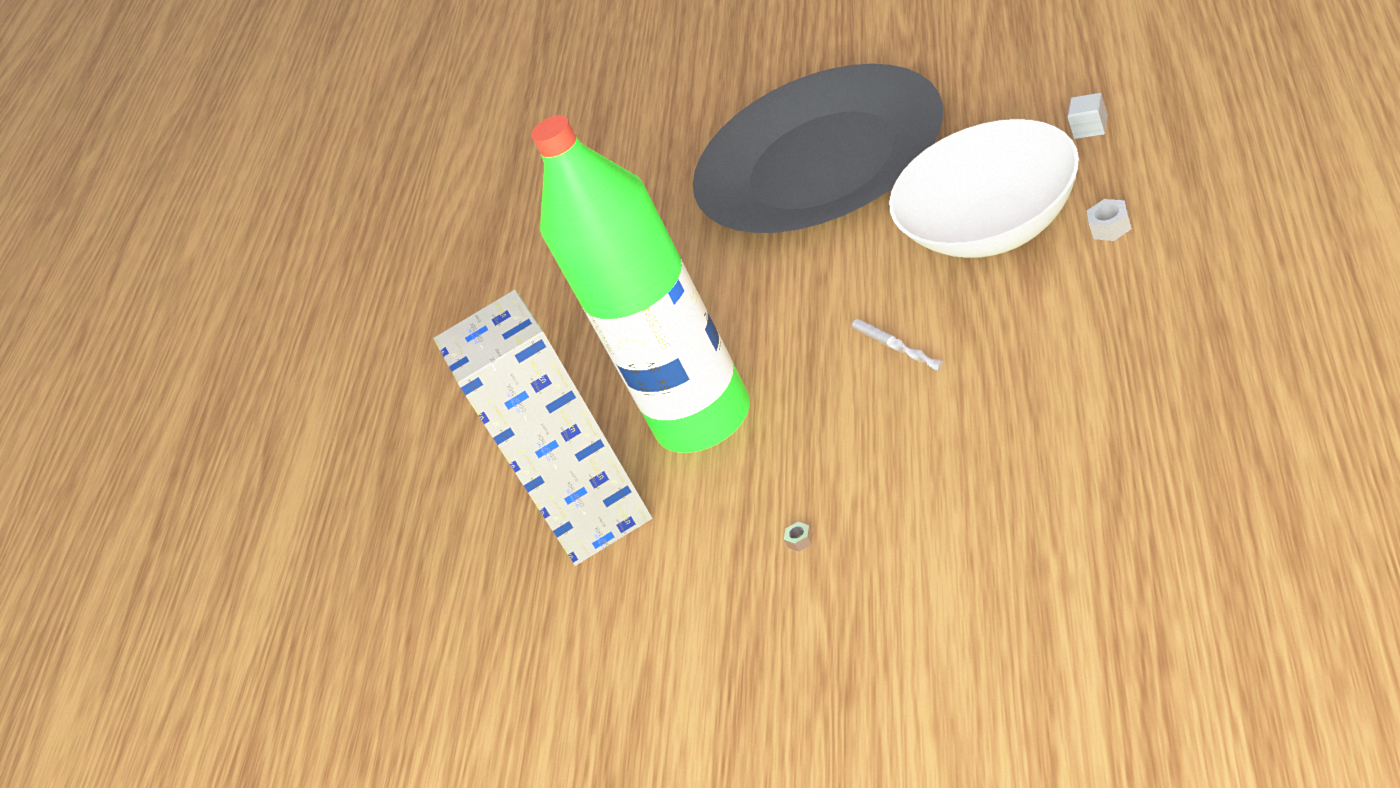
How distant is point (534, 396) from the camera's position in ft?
4.475

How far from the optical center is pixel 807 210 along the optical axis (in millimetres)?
1684

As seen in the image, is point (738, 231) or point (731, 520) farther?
point (738, 231)

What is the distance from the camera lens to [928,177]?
5.269ft

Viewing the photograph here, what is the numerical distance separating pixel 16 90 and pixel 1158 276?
6.112 ft

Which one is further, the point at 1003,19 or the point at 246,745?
the point at 1003,19

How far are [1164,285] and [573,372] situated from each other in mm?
535

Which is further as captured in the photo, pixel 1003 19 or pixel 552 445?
pixel 1003 19

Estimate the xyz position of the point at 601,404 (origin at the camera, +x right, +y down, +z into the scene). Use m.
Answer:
(-0.087, 0.009, 1.602)

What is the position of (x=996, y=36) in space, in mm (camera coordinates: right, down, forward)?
(293, -353, 1785)

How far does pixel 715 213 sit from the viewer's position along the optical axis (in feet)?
5.620

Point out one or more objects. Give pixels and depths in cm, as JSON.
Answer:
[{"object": "plate", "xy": [817, 148], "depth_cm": 175.5}, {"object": "bowl", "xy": [985, 188], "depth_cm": 160.6}]

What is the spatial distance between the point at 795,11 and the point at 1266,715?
107.3 cm

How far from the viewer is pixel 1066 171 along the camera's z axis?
1543 mm

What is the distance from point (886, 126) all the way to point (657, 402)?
0.430 m

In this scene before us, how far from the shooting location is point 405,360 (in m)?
1.768

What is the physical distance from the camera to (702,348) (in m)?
1.458

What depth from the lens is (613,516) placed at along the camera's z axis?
145.2cm
